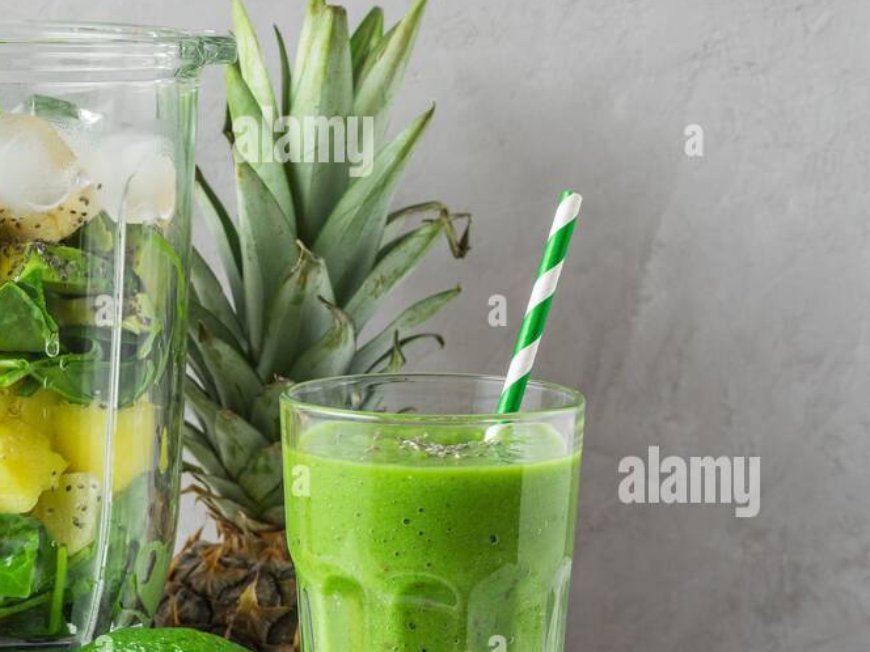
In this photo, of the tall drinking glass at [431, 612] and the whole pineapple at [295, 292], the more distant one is the whole pineapple.
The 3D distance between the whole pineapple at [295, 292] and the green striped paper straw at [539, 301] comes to 153 mm.
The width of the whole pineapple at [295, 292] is 93 mm.
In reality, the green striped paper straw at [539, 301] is 6 mm wide.
